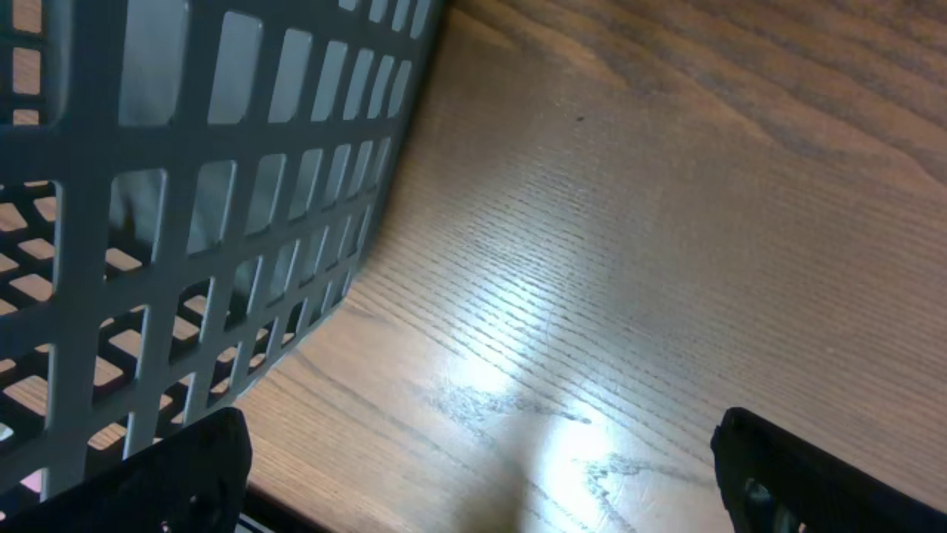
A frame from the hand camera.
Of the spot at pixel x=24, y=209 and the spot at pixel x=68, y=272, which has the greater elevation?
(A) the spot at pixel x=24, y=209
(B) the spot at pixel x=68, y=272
(B)
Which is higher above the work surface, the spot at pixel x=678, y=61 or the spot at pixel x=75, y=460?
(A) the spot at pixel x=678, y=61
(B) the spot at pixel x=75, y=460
(B)
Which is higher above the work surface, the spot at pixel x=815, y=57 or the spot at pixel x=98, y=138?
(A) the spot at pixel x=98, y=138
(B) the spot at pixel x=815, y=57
(A)
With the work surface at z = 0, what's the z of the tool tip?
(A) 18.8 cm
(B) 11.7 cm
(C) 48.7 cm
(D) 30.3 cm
(A)
